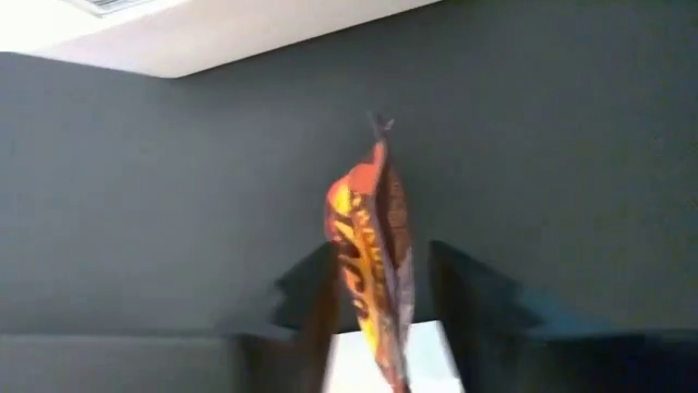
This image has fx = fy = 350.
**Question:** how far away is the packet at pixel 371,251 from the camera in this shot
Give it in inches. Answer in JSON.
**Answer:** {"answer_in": 3.8}

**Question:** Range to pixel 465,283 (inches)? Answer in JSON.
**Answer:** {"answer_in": 3.1}

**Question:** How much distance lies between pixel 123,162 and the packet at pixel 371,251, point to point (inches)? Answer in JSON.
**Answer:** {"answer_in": 6.0}

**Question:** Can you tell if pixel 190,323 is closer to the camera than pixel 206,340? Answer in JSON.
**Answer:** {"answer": false}

